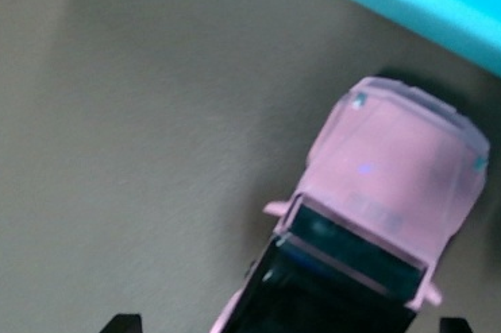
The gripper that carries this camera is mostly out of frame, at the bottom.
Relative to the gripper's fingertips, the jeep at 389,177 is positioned two centimetres to the right, five centimetres up and three centimetres back.
